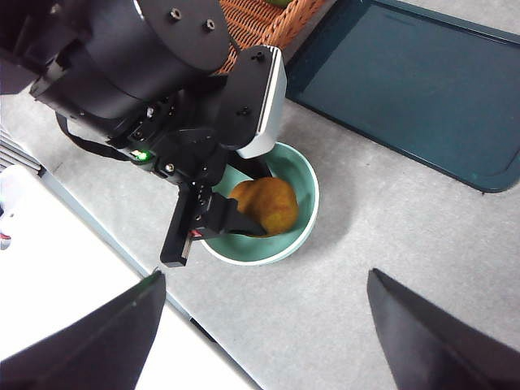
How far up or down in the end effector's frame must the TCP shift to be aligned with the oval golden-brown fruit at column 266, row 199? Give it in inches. Down 1.9 inches.
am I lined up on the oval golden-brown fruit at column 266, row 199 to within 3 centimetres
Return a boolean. False
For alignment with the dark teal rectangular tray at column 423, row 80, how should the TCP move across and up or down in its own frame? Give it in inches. Right 6.4 inches, up 1.7 inches.
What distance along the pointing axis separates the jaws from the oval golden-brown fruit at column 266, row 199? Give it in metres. 0.192 metres.
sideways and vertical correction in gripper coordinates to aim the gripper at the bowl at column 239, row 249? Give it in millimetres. Left 26 millimetres, down 102 millimetres.
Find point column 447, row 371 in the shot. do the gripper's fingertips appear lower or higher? Higher.
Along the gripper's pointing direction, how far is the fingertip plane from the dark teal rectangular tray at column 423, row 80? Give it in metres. 0.292 metres.
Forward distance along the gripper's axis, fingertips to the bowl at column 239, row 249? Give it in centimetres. 19.8 centimetres.
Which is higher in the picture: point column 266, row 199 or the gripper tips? Point column 266, row 199.
